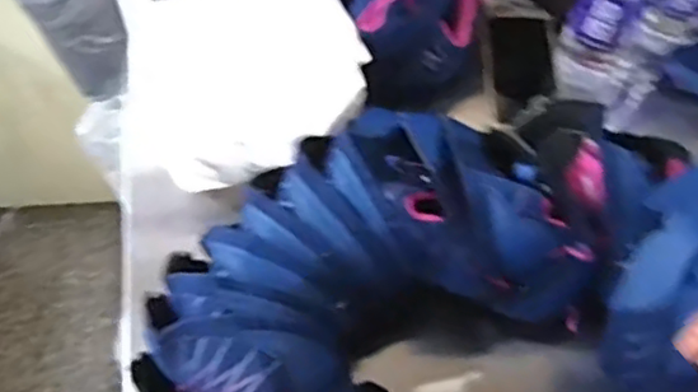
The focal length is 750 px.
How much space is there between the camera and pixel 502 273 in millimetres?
601

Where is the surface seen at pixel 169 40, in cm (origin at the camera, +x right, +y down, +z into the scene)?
(-17.7, -15.4, 72.7)

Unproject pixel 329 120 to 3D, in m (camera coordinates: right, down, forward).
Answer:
(-0.019, -0.071, 0.697)

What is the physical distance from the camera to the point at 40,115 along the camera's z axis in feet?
4.164

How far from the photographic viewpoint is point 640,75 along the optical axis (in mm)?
858

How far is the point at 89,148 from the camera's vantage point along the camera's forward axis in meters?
1.072

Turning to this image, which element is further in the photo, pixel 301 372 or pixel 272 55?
pixel 272 55

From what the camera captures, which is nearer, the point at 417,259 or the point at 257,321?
the point at 257,321

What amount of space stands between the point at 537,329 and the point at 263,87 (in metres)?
0.335

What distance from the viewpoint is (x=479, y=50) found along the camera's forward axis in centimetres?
82.8

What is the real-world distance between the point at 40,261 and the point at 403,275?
1139mm

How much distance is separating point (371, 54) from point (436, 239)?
0.221m

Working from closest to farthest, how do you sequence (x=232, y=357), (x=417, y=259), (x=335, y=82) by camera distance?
(x=232, y=357) < (x=417, y=259) < (x=335, y=82)

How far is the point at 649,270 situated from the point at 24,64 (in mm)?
996

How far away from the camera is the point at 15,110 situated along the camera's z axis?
125.5 cm

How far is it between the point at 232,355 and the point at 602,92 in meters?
0.515

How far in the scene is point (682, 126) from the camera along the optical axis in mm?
839

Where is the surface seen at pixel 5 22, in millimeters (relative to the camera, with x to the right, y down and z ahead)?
(-521, -263, 1109)

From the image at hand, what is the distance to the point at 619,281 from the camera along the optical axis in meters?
0.595

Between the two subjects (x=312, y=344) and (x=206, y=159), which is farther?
(x=206, y=159)

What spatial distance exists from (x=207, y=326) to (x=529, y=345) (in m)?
0.313

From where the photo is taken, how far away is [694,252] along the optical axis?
0.556 meters

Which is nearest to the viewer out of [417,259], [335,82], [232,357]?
[232,357]
